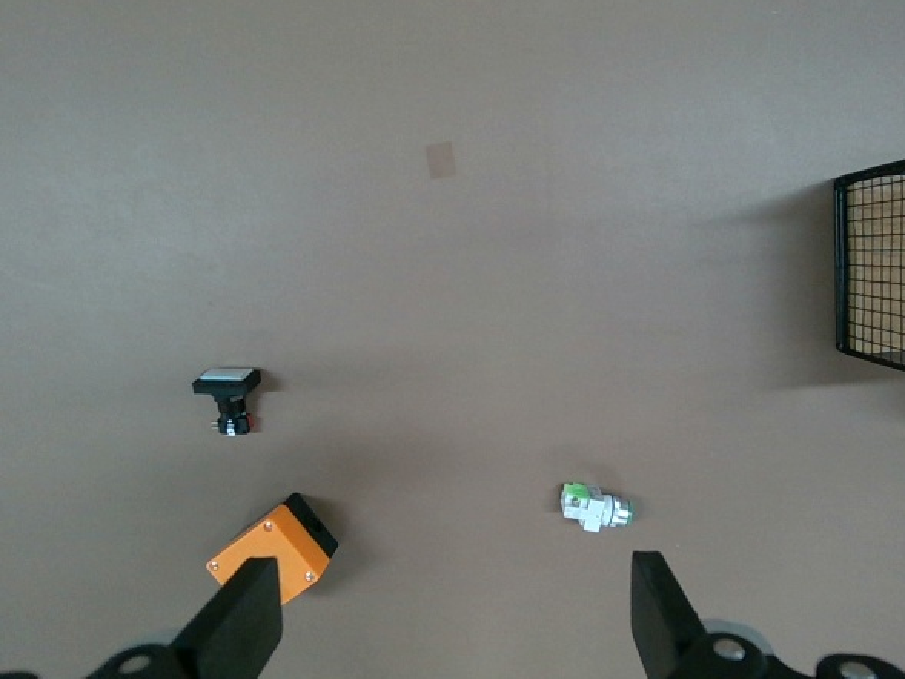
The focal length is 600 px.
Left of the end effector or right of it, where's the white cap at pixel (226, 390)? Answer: Going by the photo, left.
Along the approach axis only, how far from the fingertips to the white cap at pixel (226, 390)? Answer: 0.360 meters ahead.
